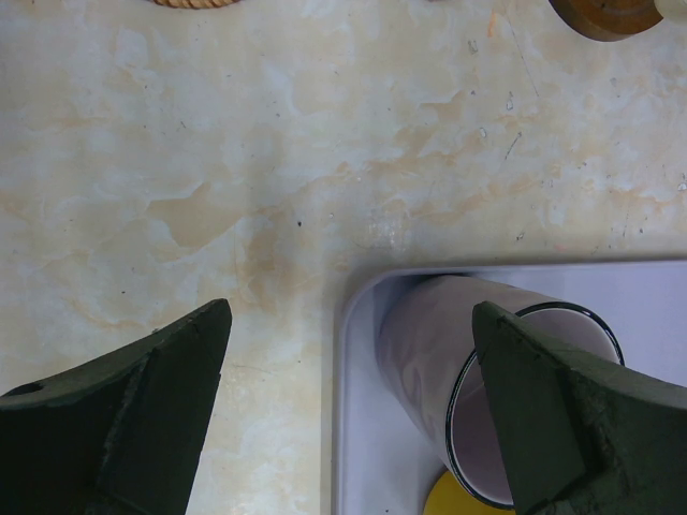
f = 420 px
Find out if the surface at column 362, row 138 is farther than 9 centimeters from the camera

Yes.

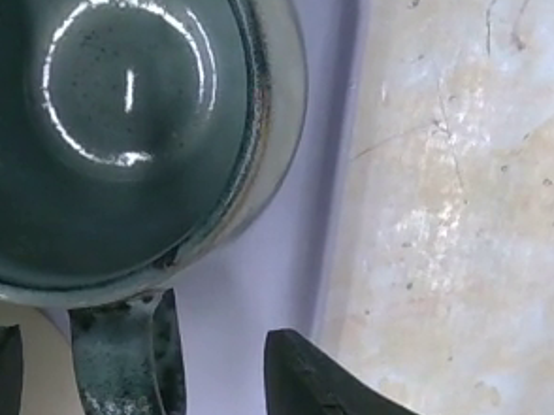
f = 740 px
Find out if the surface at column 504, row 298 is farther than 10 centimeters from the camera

Yes.

